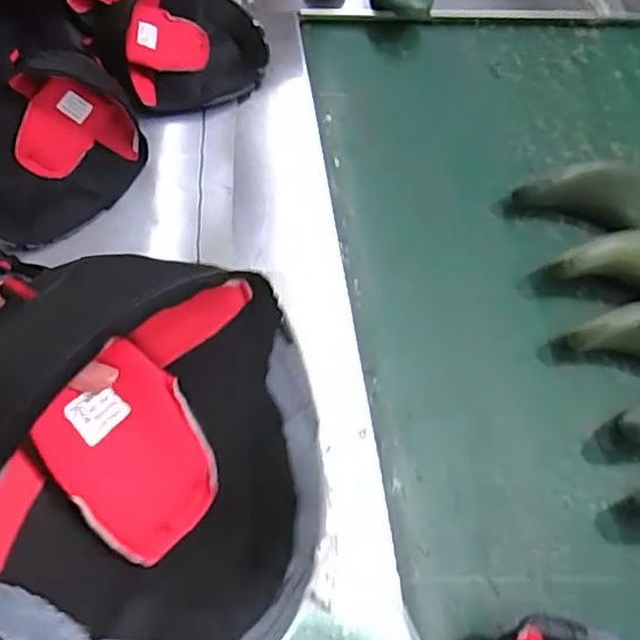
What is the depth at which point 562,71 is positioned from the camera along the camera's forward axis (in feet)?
3.240

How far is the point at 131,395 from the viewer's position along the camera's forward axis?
34.7 centimetres

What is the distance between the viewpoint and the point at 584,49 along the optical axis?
1027 mm

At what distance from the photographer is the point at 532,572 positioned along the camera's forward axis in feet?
2.240

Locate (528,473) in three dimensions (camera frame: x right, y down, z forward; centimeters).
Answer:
(20.9, 15.1, 72.9)

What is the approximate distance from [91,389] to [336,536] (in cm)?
36.1

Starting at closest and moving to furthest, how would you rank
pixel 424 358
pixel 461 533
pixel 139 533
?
1. pixel 139 533
2. pixel 461 533
3. pixel 424 358

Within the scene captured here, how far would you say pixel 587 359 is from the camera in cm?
79.3

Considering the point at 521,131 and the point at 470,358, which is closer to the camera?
the point at 470,358

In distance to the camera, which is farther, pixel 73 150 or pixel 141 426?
pixel 73 150

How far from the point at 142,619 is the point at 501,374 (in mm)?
531

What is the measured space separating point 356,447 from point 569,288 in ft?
1.176

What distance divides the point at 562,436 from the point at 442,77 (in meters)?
0.519

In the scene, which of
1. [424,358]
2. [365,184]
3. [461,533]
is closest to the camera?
[461,533]

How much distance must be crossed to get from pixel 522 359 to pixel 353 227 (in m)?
0.244

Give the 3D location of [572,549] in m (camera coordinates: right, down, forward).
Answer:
(0.239, 0.216, 0.703)

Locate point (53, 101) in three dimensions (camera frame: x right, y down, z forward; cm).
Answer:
(-29.1, -23.8, 65.1)

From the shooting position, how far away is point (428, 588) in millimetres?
658

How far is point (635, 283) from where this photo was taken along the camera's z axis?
825 mm

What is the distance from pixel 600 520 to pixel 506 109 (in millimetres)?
554

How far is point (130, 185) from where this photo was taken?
0.714 metres

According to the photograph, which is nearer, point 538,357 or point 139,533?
point 139,533

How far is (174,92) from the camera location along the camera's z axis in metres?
0.792
